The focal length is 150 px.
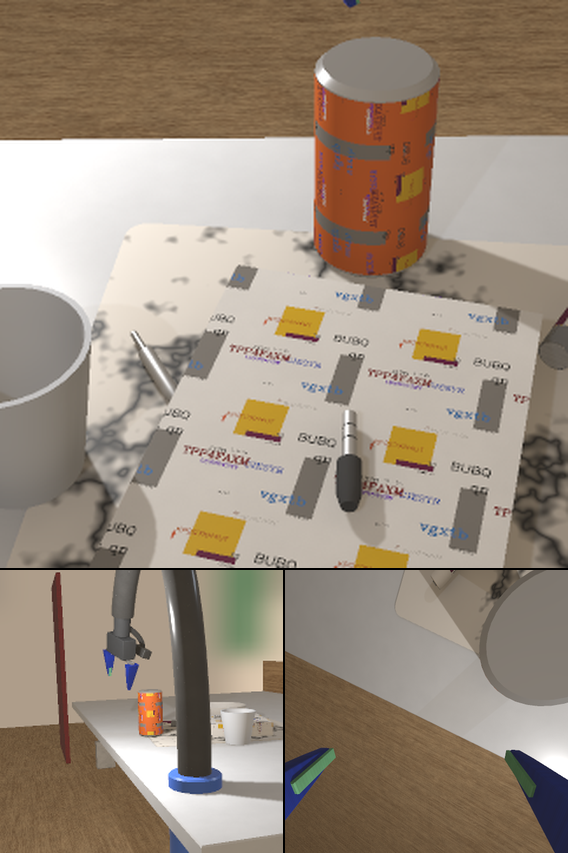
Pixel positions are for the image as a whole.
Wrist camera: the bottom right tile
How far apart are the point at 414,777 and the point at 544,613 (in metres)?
1.246

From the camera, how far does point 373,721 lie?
1204 mm

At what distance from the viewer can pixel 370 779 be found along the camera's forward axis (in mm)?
1380

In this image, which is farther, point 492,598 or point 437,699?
point 437,699

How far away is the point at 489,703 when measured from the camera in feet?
0.660

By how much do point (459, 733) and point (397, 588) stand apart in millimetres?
227

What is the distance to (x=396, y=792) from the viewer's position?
1.289 metres

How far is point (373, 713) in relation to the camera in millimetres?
1185

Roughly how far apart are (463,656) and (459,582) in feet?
0.278

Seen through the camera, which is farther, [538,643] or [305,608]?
[305,608]

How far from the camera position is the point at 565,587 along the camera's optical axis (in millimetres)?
62

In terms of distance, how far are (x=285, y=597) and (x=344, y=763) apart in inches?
57.27

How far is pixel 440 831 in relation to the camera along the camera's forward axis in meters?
1.193

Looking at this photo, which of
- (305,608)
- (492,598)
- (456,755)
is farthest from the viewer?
(456,755)

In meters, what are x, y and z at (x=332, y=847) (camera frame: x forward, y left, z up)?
(1.986, 1.177, -1.723)

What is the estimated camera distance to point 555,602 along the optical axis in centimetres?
6.4

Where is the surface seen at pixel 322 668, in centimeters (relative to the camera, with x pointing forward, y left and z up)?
(31.4, 20.5, 8.6)
